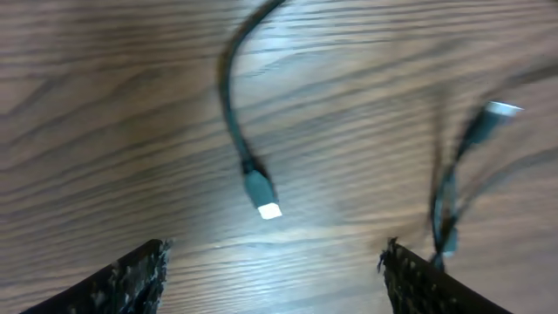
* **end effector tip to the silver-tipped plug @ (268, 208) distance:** 9.7 cm
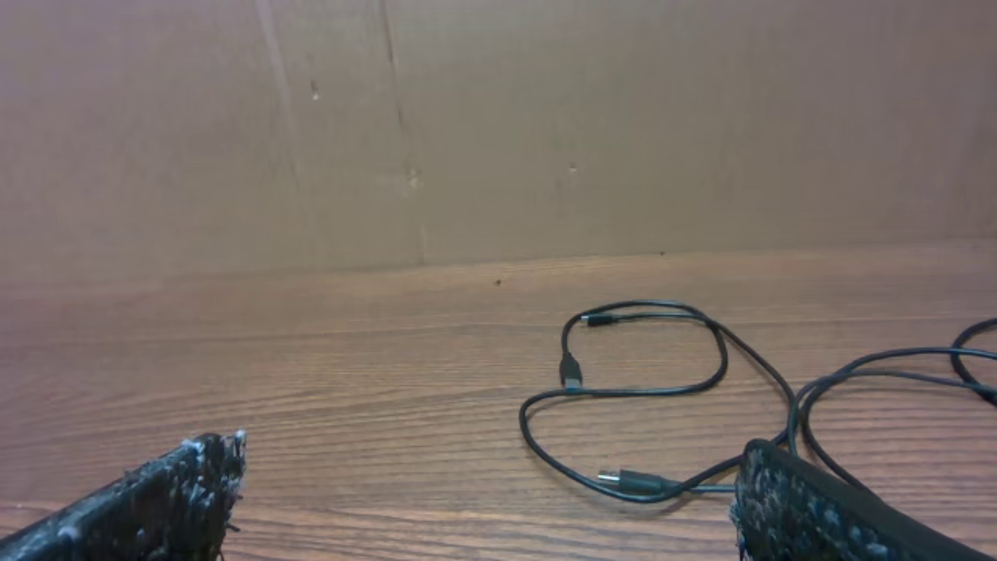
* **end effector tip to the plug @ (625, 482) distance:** 24.4 cm
